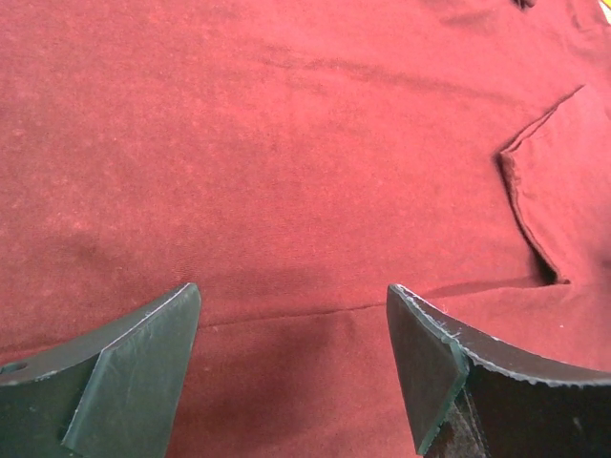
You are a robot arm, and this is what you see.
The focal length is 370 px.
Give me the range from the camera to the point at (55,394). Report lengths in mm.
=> It's roughly 64mm from the lens.
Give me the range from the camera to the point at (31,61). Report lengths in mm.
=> It's roughly 140mm from the lens.
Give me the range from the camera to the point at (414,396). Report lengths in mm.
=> It's roughly 110mm from the lens.
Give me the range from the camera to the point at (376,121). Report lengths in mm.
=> It's roughly 216mm from the lens.
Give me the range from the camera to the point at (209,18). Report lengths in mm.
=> It's roughly 178mm from the lens.
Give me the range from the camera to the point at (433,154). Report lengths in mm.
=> It's roughly 233mm from the lens.
